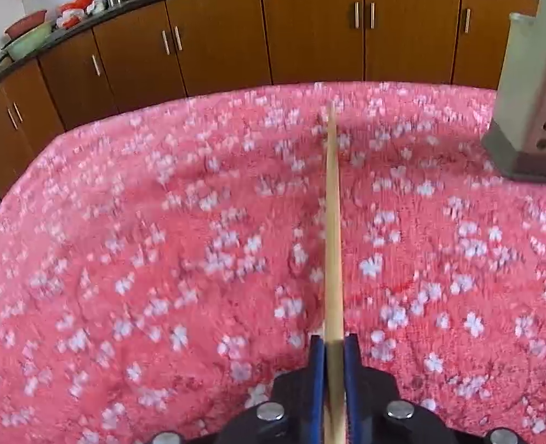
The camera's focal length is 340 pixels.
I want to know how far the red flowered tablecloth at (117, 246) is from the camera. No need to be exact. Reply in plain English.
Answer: Close to 19 centimetres.
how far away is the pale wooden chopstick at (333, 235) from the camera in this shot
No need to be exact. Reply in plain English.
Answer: About 15 centimetres from the camera.
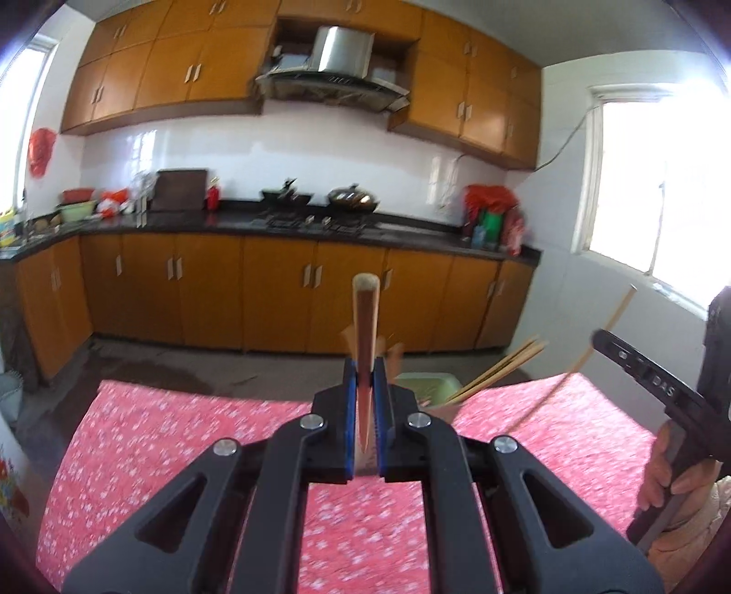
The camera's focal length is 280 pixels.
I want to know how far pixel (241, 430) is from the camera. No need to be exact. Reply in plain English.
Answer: Close to 37 centimetres.
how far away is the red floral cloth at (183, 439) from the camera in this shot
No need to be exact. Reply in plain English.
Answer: About 32 centimetres from the camera.
